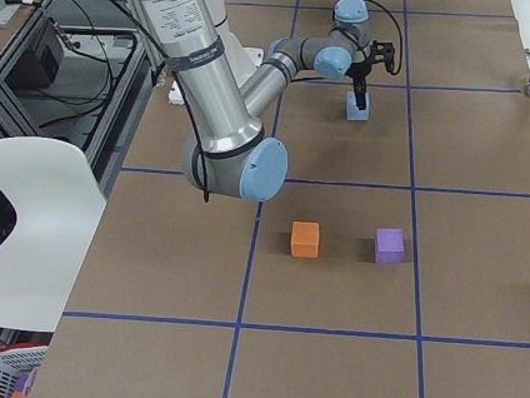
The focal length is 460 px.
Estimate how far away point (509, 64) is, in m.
1.52
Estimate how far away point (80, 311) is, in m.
1.04
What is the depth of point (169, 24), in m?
0.66
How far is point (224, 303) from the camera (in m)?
1.05
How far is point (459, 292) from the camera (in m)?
1.07
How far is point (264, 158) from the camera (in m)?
0.79
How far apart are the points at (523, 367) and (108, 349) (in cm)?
88.0
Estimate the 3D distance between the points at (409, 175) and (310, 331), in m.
0.50
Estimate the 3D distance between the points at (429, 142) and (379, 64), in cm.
29.2
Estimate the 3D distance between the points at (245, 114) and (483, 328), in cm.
68.7
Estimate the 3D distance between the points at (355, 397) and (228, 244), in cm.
46.2
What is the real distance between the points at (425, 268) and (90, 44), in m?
2.50
